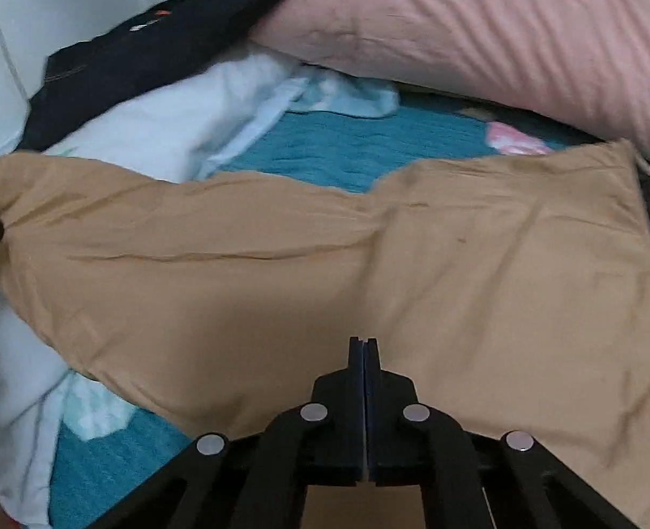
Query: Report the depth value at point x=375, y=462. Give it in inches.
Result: approx. 2.6 in
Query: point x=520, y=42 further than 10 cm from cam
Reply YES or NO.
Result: YES
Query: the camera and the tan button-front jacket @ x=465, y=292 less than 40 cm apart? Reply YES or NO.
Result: YES
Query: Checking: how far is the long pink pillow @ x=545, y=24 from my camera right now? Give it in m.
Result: approx. 0.169 m
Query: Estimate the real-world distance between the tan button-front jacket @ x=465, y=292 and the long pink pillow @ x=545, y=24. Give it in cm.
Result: approx. 23.5 cm
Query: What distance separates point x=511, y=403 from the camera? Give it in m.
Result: approx. 0.119 m
